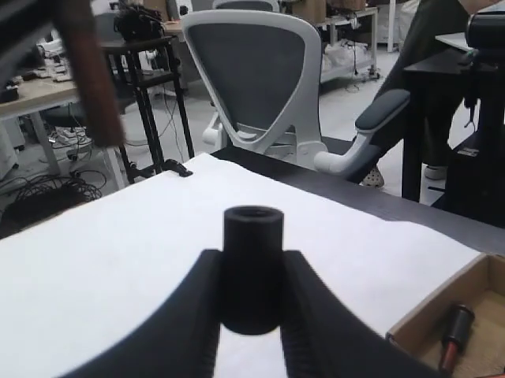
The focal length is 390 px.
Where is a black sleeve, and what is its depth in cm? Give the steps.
Position in the image: (252, 228)
Opposite edges: (249, 335), (256, 206)
Apparent span = √((256 − 249)² + (335 − 206)²) = 129 px
Real span ≈ 3.6 cm
Distance from the camera = focal length × real span / apparent span = 390 × 3.6 / 129 = 10.9 cm
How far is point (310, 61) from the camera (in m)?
0.970
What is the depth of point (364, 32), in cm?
397.6
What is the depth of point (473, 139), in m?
1.540
